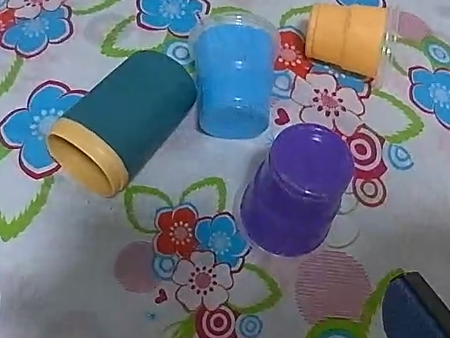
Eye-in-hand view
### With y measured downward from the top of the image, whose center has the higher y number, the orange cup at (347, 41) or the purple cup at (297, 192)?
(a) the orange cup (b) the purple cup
b

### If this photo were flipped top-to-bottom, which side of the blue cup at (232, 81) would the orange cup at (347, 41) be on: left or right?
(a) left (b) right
b

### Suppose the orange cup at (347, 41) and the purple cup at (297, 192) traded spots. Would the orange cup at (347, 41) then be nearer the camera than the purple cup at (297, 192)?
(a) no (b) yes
b

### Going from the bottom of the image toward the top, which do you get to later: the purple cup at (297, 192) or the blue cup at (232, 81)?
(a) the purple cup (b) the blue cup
b

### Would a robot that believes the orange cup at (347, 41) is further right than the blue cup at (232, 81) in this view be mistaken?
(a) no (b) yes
a

